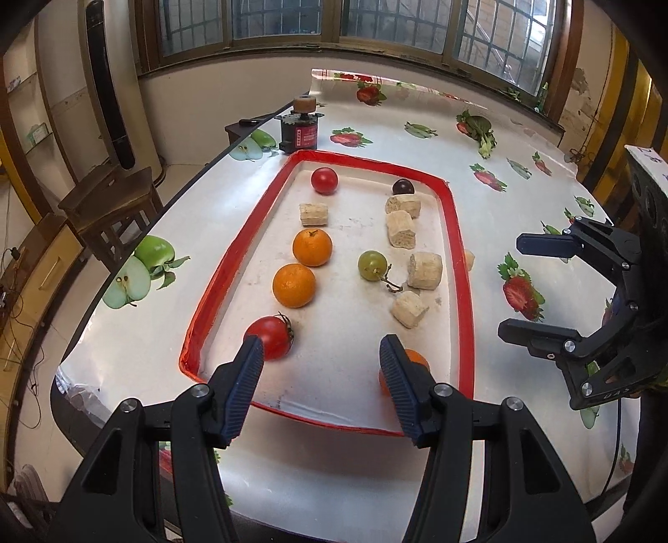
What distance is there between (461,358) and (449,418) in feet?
0.441

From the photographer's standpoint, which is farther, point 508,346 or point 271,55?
point 271,55

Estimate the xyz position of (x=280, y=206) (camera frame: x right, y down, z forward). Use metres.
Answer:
(-0.047, -0.078, 0.287)

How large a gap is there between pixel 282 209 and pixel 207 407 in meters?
0.244

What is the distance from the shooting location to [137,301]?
0.196 metres

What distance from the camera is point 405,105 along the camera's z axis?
525 millimetres

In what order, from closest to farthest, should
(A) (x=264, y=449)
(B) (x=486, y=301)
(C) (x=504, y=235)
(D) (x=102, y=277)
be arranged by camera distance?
1. (A) (x=264, y=449)
2. (B) (x=486, y=301)
3. (C) (x=504, y=235)
4. (D) (x=102, y=277)

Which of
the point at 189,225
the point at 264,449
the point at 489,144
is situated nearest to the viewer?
the point at 264,449

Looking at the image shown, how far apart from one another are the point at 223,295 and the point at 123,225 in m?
1.502

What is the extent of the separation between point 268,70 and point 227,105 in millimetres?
373

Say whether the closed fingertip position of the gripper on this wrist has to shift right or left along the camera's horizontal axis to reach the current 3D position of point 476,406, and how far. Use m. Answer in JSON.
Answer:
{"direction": "right", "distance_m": 0.055}

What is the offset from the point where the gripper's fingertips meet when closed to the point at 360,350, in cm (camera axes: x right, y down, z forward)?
(3.1, 2.4, 6.0)

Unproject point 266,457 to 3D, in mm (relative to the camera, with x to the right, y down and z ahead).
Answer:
(-37, 124, 139)

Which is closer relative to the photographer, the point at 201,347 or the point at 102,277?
the point at 201,347

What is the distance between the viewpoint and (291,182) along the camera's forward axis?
1.035ft

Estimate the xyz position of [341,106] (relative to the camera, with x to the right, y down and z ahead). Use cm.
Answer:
(5.1, -40.4, 52.7)

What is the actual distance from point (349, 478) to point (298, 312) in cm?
13.5

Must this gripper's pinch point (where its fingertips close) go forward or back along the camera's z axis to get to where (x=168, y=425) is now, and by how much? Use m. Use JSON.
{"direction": "back", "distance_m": 0.070}

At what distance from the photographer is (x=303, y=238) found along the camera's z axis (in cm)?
22.0

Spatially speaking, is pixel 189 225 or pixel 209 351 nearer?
pixel 209 351

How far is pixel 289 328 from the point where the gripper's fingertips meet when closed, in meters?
0.049

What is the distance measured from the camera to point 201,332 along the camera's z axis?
174 mm

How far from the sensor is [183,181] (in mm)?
1616

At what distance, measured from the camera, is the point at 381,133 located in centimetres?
44.3

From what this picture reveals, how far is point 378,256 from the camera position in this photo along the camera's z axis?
8.65 inches

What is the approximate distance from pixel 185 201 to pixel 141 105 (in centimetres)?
179.1

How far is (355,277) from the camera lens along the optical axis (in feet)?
0.759
